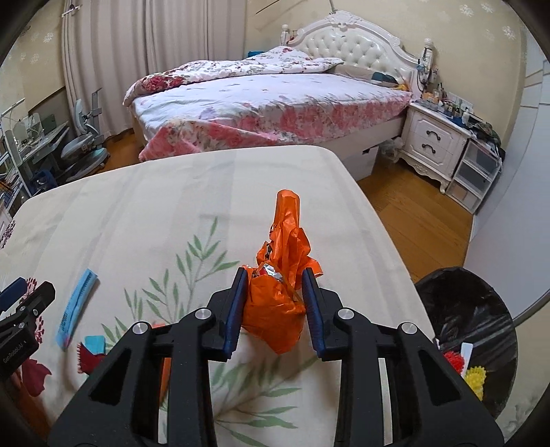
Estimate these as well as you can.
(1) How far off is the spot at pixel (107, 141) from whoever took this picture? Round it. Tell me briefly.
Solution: Maybe 1.92 m.
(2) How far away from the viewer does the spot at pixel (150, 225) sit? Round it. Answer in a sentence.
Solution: The depth is 0.20 m.
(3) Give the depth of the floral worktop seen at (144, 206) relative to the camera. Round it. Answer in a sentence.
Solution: It's 0.22 m away.
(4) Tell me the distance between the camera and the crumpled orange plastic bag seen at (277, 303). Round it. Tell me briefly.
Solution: About 0.09 m from the camera.
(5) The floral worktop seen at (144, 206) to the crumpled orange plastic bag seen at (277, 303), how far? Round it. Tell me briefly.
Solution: roughly 0.21 m
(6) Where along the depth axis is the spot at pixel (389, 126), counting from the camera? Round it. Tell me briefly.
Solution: Approximately 1.19 m.
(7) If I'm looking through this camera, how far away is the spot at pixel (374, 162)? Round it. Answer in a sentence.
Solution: It's about 1.33 m away.
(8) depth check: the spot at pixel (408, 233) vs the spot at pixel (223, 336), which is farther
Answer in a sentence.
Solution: I think the spot at pixel (408, 233).
